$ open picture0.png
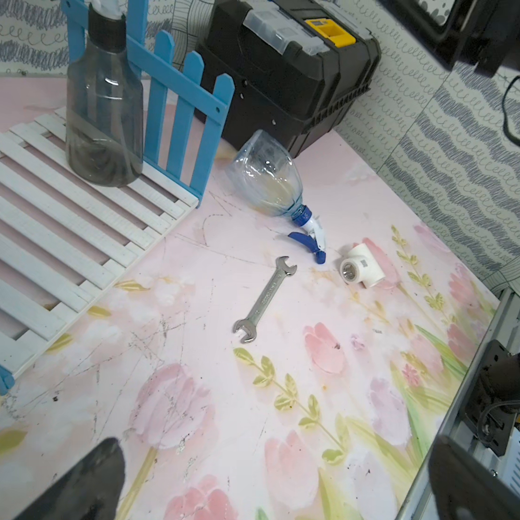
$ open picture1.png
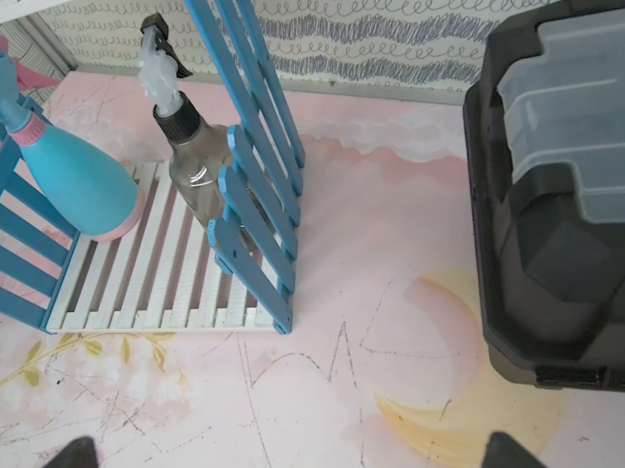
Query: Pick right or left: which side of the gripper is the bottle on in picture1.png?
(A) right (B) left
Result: B
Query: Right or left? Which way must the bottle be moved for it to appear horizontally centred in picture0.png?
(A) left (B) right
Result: B
